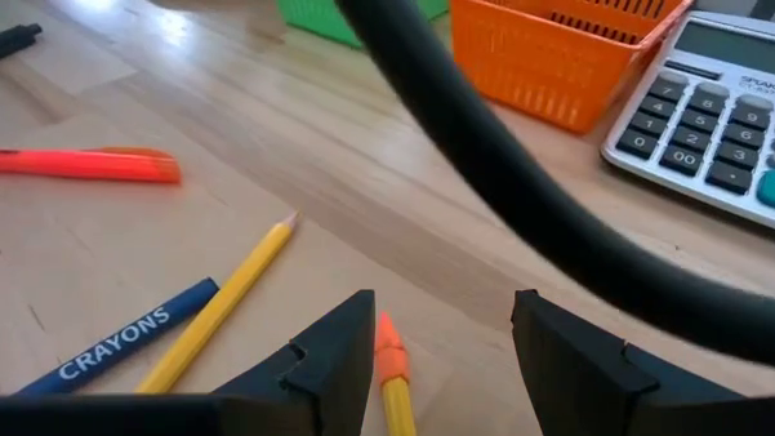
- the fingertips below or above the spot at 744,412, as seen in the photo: Above.
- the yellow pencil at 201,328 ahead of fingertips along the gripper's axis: 2 centimeters.
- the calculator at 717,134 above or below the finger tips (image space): Above.
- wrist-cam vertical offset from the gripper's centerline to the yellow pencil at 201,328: Down: 2 centimeters.
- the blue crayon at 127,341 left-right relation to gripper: Left.
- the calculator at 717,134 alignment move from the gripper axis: Right: 15 centimeters, up: 3 centimeters.
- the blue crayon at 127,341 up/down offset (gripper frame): Down: 2 centimeters.
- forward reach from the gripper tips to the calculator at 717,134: 13 centimeters.
